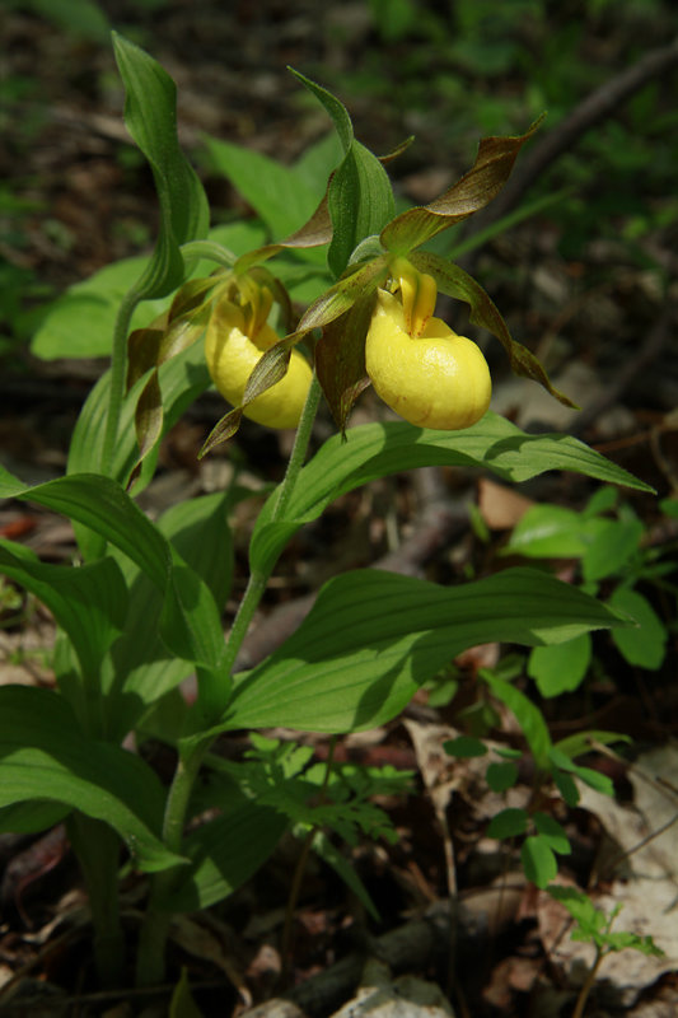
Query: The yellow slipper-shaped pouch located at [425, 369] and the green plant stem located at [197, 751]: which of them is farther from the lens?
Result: green plant stem
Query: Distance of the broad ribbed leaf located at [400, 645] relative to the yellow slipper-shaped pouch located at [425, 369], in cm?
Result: 6.3
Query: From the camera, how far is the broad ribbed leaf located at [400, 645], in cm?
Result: 26.1
